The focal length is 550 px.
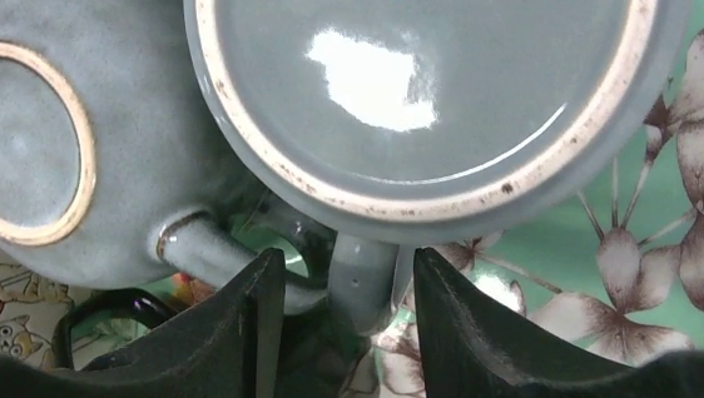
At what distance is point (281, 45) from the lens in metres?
0.116

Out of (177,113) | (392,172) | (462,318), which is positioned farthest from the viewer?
(177,113)

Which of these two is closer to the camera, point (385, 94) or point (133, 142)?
point (385, 94)

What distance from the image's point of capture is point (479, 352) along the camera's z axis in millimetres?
77

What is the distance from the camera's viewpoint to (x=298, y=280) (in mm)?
163

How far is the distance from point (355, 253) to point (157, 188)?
0.053 meters

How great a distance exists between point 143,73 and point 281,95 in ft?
0.132

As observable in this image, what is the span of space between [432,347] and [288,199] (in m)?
0.045

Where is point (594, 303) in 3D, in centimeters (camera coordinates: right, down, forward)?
(8.4, 3.6, 18.8)

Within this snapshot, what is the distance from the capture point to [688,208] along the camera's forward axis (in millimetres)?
174

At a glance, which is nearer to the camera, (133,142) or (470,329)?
(470,329)

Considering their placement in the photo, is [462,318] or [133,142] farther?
[133,142]

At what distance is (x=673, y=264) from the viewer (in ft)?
0.585

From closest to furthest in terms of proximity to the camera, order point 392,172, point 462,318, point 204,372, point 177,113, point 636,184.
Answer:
1. point 204,372
2. point 462,318
3. point 392,172
4. point 177,113
5. point 636,184

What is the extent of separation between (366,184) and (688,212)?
0.397 feet

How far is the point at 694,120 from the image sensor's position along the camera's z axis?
16.8 centimetres

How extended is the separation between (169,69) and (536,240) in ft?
0.432

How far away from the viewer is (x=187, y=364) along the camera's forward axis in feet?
0.232

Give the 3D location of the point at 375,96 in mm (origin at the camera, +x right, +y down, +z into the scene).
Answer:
(5, -21, 113)

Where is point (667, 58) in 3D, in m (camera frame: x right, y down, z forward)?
(0.056, -0.025, 0.097)

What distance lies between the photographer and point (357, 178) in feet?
0.380

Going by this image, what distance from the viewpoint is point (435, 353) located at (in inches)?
4.11

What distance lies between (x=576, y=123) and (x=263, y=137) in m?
0.064
